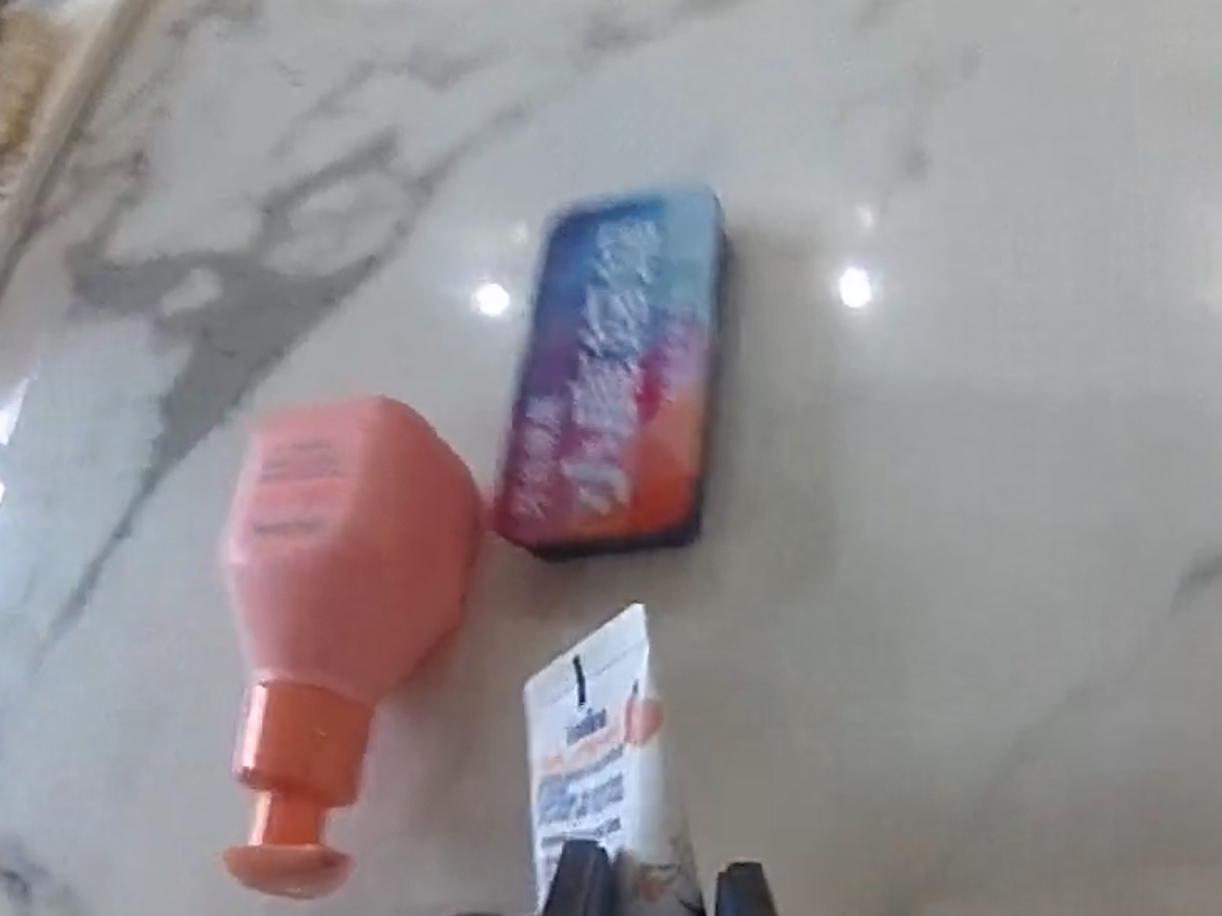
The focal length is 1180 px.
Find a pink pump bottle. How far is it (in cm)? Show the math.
Position in the image: (353, 531)
Edges: (272, 892), (383, 398)
Size in the image = √((383 - 272)² + (892 - 398)²) = 506 px
True size ≈ 10.2 cm
Depth = focal length · true size / size in the image = 1180 · 10.2 / 506 = 23.8 cm
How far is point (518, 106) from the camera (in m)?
0.328
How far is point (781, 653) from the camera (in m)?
0.229
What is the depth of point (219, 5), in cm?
43.7
